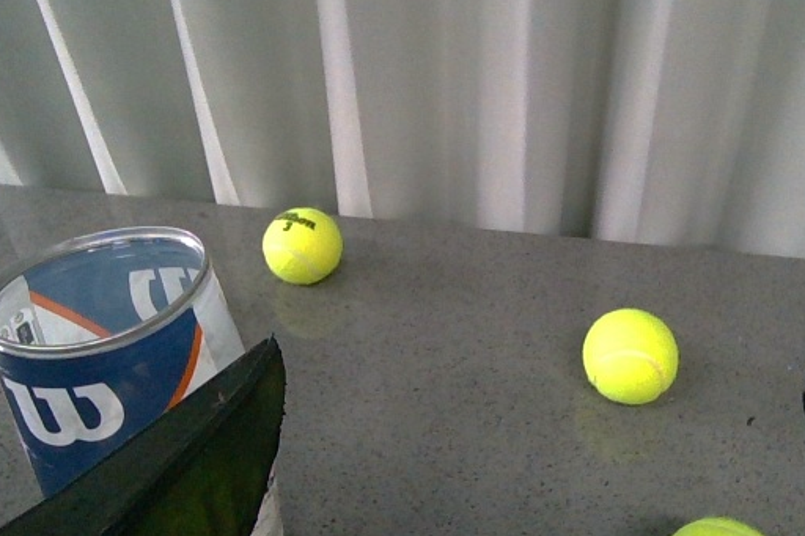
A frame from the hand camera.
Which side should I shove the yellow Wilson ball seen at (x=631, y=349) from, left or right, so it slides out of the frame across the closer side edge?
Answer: left
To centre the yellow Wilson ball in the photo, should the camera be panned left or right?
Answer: right
